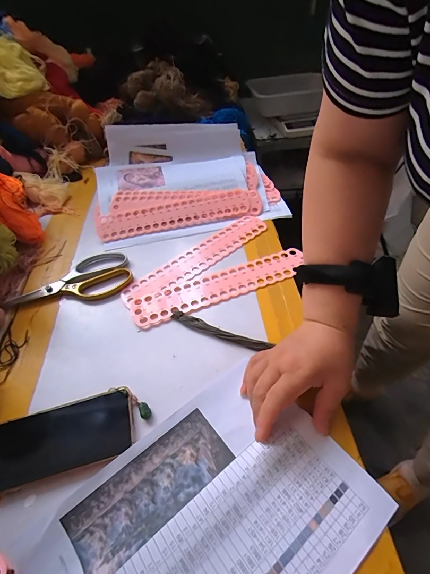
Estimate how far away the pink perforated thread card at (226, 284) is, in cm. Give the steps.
Opposite edges: (132, 316), (301, 256)
Real span ≈ 28.4 cm
Apparent span = √((301 − 132)² + (316 − 256)²) = 179 px
Focal length ≈ 310 px
Depth = focal length × real span ÷ apparent span = 310 × 28.4 ÷ 179 = 49.2 cm
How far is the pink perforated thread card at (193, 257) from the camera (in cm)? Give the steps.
Opposite edges: (124, 304), (262, 220)
Real span ≈ 27.9 cm
Apparent span = √((262 − 124)² + (304 − 220)²) = 162 px
Depth = focal length × real span ÷ apparent span = 310 × 27.9 ÷ 162 = 53.4 cm
